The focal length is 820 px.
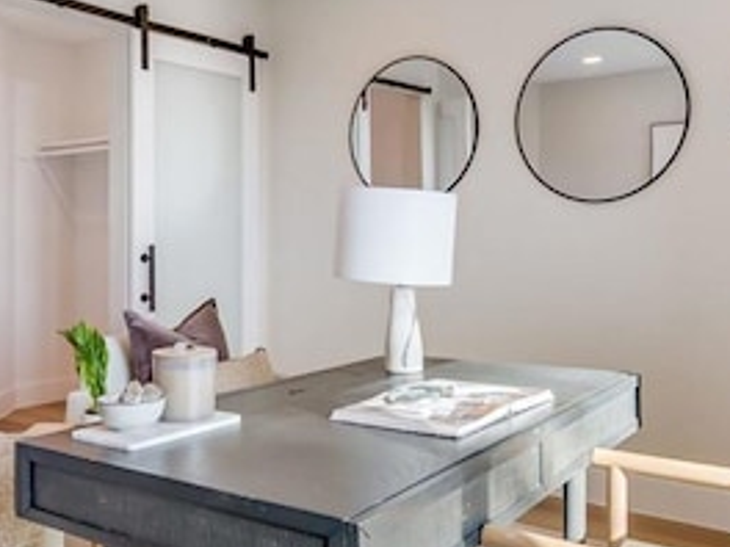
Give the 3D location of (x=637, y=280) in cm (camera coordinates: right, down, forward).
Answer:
(110, 2, 341)

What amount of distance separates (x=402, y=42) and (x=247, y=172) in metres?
1.07

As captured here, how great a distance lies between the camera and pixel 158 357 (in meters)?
1.54

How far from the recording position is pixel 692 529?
10.7ft

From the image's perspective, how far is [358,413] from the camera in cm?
162

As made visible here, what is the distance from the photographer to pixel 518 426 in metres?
1.57

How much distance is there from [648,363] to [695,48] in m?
1.26

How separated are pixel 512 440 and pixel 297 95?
326cm

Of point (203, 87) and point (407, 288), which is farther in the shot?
point (203, 87)

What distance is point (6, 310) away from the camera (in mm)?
5121

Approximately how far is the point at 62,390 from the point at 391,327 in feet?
13.3

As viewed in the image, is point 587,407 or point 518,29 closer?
point 587,407

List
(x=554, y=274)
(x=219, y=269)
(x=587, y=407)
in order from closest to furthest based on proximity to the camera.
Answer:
(x=587, y=407) → (x=554, y=274) → (x=219, y=269)

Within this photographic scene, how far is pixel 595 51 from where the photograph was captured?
11.4 feet

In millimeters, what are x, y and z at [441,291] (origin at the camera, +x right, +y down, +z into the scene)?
(351, 81, 3900)

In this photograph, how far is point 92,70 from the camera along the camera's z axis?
18.2ft

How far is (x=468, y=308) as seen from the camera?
3.86 meters

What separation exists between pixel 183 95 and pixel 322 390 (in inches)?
102

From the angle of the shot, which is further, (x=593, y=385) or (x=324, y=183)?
(x=324, y=183)

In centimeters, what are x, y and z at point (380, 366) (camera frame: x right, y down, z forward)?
(4, 26, 231)

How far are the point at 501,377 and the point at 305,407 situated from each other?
0.64 m

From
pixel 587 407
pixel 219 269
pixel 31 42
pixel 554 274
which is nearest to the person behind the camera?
pixel 587 407

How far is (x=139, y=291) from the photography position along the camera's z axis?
151 inches
